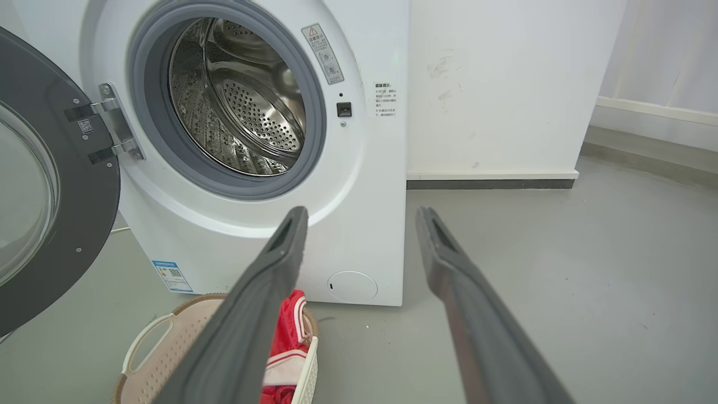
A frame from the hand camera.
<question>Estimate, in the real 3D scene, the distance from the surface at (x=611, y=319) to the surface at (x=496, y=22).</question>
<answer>33.9 inches</answer>
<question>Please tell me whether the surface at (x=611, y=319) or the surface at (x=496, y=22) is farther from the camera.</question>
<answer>The surface at (x=496, y=22)</answer>
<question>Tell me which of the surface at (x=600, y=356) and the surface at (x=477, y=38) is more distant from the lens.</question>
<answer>The surface at (x=477, y=38)</answer>
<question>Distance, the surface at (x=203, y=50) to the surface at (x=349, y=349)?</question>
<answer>33.9 inches</answer>
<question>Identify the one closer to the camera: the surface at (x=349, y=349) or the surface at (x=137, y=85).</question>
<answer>The surface at (x=137, y=85)</answer>
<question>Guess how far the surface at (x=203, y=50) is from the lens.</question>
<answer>29.7 inches</answer>
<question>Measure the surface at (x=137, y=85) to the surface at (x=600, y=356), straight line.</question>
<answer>40.5 inches</answer>
